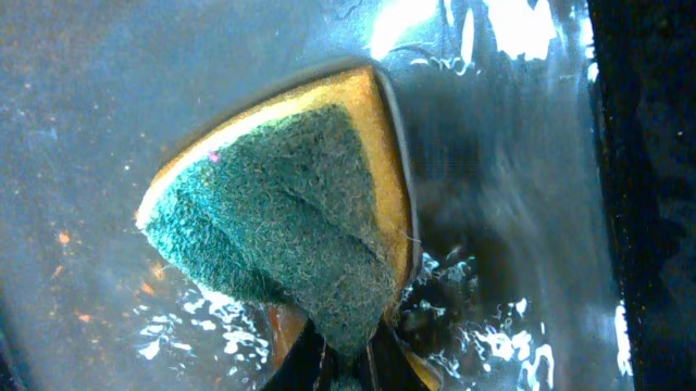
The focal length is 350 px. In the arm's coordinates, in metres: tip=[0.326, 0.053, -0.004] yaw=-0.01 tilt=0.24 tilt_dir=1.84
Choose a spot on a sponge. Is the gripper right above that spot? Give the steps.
Sponge: at (274, 213)
Where the gripper would land: (344, 323)
Gap right in the picture ≈ -0.014 m
Gap up in the picture ≈ 0.034 m
Picture right, in the arm's axes = (cos(yaw), sin(yaw)) = (cos(-0.01), sin(-0.01)) = (1.000, -0.010)
Picture up, in the arm's axes = (-sin(yaw), cos(yaw)) = (0.010, 1.000)
Move = gap right × picture right + gap up × picture up = -0.014 × (1.000, -0.010) + 0.034 × (0.010, 1.000) = (-0.014, 0.034) m
New position = tip + move = (0.326, 0.053) + (-0.014, 0.034) = (0.312, 0.087) m
Distance to move = √((-0.014)² + 0.034²) = 0.037 m
Lined up (within 0.02 m)? 0.037 ≥ 0.02, so no
